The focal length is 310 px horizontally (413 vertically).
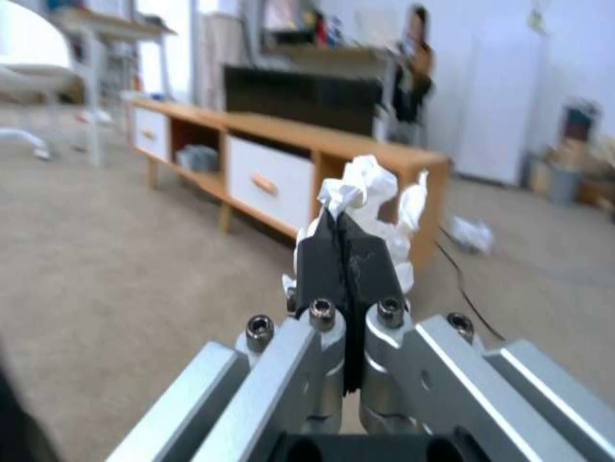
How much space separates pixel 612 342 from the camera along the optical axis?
21.66 inches

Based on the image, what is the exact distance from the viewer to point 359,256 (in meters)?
0.110

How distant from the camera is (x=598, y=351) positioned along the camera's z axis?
0.536 metres

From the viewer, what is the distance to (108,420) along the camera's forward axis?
0.399 meters

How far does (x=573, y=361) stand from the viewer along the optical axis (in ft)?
1.718

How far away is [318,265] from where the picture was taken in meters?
0.112

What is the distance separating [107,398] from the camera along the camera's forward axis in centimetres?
42.6

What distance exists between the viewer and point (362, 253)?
0.112 metres
